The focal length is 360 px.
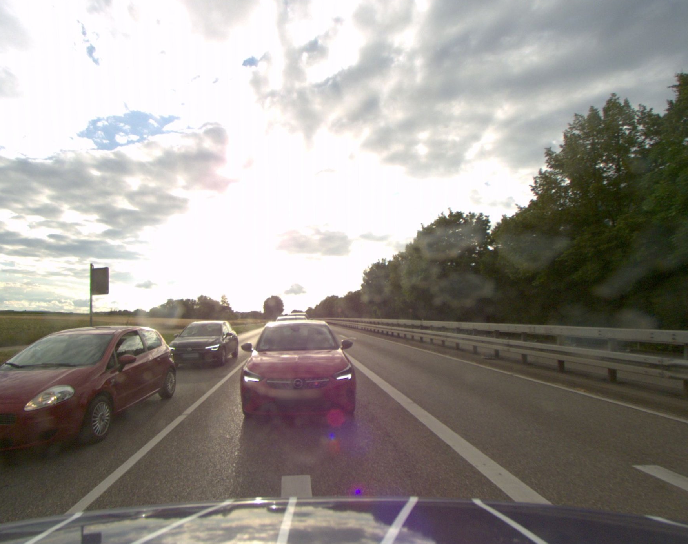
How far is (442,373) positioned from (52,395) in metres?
8.71

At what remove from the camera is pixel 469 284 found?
37.9 meters

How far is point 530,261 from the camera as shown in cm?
2521

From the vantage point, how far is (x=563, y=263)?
24847 mm

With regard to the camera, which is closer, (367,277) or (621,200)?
(621,200)

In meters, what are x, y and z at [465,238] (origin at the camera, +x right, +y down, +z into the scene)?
(12.89, -3.33, 42.73)

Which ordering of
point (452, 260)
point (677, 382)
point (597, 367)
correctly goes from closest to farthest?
1. point (677, 382)
2. point (597, 367)
3. point (452, 260)

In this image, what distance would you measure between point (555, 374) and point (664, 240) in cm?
1339

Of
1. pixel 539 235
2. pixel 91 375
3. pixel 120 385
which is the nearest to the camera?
pixel 91 375

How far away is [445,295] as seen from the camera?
40.9m

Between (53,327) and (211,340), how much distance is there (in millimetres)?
19046

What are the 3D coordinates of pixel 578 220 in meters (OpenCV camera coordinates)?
(13.13, -2.70, 23.27)

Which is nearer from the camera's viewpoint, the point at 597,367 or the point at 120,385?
the point at 120,385

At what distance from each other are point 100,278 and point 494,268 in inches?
1152

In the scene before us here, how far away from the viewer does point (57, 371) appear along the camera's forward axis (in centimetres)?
507

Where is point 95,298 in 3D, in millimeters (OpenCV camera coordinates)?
(-9325, 930, 12107)

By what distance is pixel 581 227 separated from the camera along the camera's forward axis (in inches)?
965

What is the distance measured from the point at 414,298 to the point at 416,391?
4123cm

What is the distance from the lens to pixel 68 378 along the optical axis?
3940mm

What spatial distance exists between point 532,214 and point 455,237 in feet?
58.3

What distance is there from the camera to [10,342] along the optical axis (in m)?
15.2

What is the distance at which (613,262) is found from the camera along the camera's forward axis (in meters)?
22.0
